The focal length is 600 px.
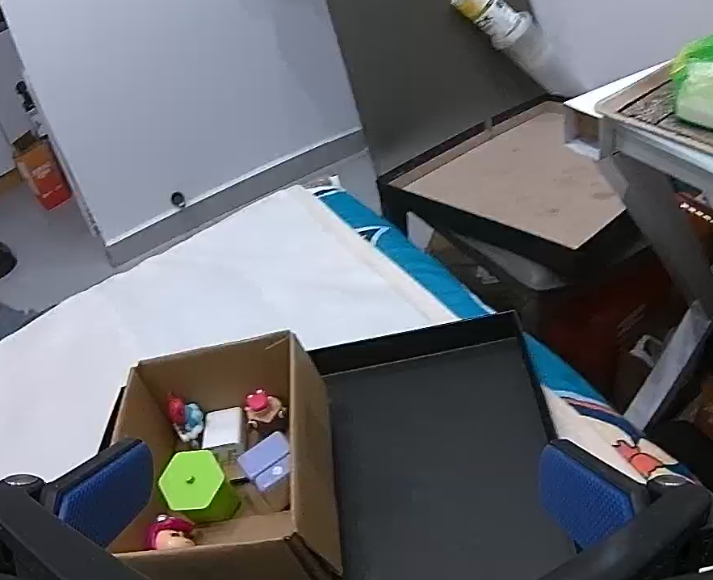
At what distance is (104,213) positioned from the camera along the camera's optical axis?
5.654ft

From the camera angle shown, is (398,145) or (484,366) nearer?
(484,366)

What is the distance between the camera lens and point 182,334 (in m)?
0.704

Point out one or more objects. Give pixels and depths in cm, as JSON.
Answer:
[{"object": "brown cardboard box", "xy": [239, 569], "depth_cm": 36.0}, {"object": "white block", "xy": [222, 426], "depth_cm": 52.9}, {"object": "lilac cube", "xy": [263, 461], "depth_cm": 46.1}, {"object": "black tray", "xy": [431, 435], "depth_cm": 50.8}]

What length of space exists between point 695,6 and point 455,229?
0.502 m

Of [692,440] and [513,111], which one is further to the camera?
[513,111]

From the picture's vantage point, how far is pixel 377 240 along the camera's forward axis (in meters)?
0.748

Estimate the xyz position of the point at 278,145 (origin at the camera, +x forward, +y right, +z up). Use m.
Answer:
(1.890, -0.247, 0.463)

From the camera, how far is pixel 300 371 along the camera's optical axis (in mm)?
478

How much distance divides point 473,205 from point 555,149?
0.665ft

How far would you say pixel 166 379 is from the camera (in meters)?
0.520

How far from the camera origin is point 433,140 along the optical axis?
991mm

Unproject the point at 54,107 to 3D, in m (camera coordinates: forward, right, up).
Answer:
(1.490, -0.844, 0.518)

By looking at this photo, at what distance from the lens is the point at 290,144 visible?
1906mm

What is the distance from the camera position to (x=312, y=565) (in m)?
0.368

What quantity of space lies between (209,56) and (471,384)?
56.76 inches

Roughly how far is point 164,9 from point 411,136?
0.972 m

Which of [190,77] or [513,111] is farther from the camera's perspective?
[190,77]
